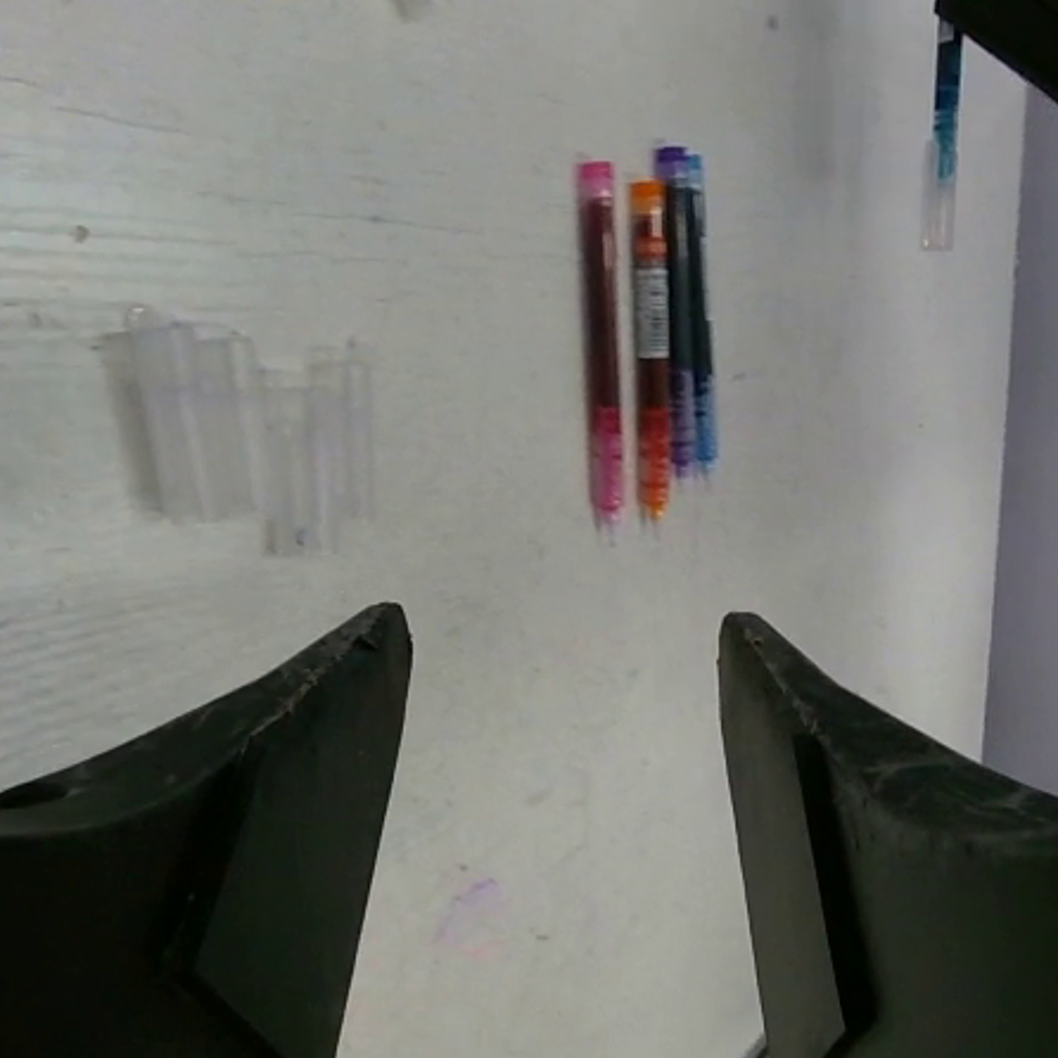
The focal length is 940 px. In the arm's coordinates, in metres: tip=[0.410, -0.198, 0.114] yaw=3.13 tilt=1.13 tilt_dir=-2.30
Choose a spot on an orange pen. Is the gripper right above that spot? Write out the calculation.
Orange pen: at (651, 255)
Going straight down, the gripper lands at: (215, 564)
Error right in the picture: about 0.156 m
Error up in the picture: about 0.084 m
Picture right, in the arm's axes = (cos(yaw), sin(yaw)) = (cos(3.13), sin(3.13)) = (-1.000, 0.012)
Picture up, in the arm's axes = (-sin(yaw), cos(yaw)) = (-0.012, -1.000)
Move = error right * picture right + error up * picture up = 0.156 * (-1.000, 0.012) + 0.084 * (-0.012, -1.000) = (-0.157, -0.082) m
New position = tip + move = (0.410, -0.198) + (-0.157, -0.082) = (0.253, -0.280) m
Distance to move = sqrt((-0.157)^2 + (-0.082)^2) = 0.177 m
Lined up (within 0.02 m)? 0.177 >= 0.02, so no
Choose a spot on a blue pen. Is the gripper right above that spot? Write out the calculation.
Blue pen: at (693, 160)
Going straight down, the gripper lands at: (215, 564)
Error right in the picture: about 0.180 m
Error up in the picture: about 0.118 m
Picture right, in the arm's axes = (cos(yaw), sin(yaw)) = (cos(3.13), sin(3.13)) = (-1.000, 0.012)
Picture up, in the arm's axes = (-sin(yaw), cos(yaw)) = (-0.012, -1.000)
Move = error right * picture right + error up * picture up = 0.180 * (-1.000, 0.012) + 0.118 * (-0.012, -1.000) = (-0.181, -0.116) m
New position = tip + move = (0.410, -0.198) + (-0.181, -0.116) = (0.229, -0.314) m
Distance to move = sqrt((-0.181)^2 + (-0.116)^2) = 0.215 m
Lined up (within 0.02 m)? 0.215 >= 0.02, so no
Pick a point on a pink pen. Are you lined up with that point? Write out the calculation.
Pink pen: at (598, 221)
Going straight down, the gripper lands at: (215, 564)
Error right in the picture: about 0.130 m
Error up in the picture: about 0.091 m
Picture right, in the arm's axes = (cos(yaw), sin(yaw)) = (cos(3.13), sin(3.13)) = (-1.000, 0.012)
Picture up, in the arm's axes = (-sin(yaw), cos(yaw)) = (-0.012, -1.000)
Move = error right * picture right + error up * picture up = 0.130 * (-1.000, 0.012) + 0.091 * (-0.012, -1.000) = (-0.131, -0.089) m
New position = tip + move = (0.410, -0.198) + (-0.131, -0.089) = (0.279, -0.287) m
Distance to move = sqrt((-0.131)^2 + (-0.089)^2) = 0.158 m
Lined up (within 0.02 m)? 0.158 >= 0.02, so no
